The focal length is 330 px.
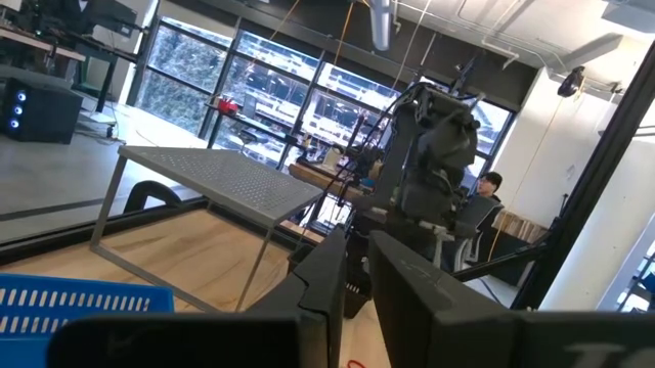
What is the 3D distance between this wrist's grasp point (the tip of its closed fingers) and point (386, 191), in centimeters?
61.9

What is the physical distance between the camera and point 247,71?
4286 millimetres

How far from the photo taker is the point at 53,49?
332.1cm

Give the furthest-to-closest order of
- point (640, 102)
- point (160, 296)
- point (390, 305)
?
point (640, 102) > point (160, 296) > point (390, 305)

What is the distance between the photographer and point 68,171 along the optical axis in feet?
8.92

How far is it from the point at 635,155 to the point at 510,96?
1358 millimetres

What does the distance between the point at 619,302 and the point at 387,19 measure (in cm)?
390.8

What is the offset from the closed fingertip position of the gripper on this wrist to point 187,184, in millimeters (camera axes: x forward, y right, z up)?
(307, -189, 22)

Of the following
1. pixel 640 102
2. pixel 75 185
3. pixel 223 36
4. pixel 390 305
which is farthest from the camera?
pixel 223 36

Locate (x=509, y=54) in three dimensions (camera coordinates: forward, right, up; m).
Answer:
(3.764, 2.057, 1.519)

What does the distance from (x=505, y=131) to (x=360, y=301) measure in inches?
160.00

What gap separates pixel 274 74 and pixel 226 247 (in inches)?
156.50

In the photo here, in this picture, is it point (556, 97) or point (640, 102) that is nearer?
point (640, 102)

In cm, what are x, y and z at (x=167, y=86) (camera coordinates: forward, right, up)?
(444.4, -219.1, 136.1)

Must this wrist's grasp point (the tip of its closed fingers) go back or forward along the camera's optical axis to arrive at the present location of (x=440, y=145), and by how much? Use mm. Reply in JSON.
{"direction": "forward", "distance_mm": 305}

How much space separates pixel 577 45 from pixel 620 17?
1000 millimetres

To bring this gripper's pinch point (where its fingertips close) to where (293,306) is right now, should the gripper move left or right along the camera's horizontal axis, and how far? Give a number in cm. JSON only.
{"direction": "left", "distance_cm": 1.7}

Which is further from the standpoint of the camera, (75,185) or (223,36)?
(223,36)

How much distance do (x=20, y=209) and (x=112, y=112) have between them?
8.909 feet

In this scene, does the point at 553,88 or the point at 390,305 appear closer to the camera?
the point at 390,305

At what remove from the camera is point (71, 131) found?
3313 millimetres

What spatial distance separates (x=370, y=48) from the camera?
13.311 feet

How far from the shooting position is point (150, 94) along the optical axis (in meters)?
4.47

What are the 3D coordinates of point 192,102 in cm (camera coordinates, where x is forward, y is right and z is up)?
(441.8, -183.0, 113.0)

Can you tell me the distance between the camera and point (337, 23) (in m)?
4.06

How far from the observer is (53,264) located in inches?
15.60

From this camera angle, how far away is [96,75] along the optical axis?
4011mm
